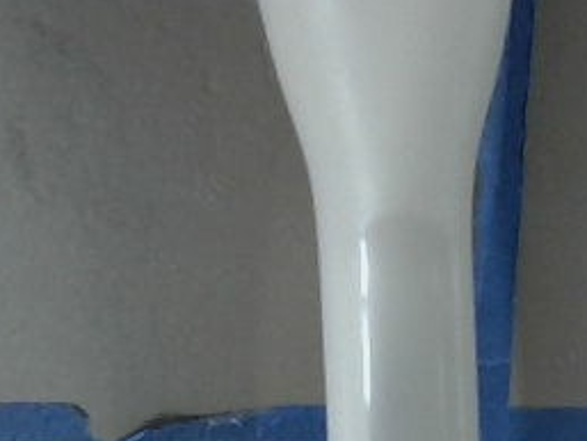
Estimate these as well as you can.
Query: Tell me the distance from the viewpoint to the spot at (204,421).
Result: The camera is 224 mm from the spot at (204,421).
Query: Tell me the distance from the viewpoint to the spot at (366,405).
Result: The camera is 156 mm from the spot at (366,405).
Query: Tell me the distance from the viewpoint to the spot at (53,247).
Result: The camera is 214 mm from the spot at (53,247).
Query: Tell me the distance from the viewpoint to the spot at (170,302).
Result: The camera is 216 mm from the spot at (170,302).
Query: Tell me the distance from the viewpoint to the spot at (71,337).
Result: The camera is 219 mm from the spot at (71,337).
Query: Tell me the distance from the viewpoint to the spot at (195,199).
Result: The camera is 209 mm from the spot at (195,199).
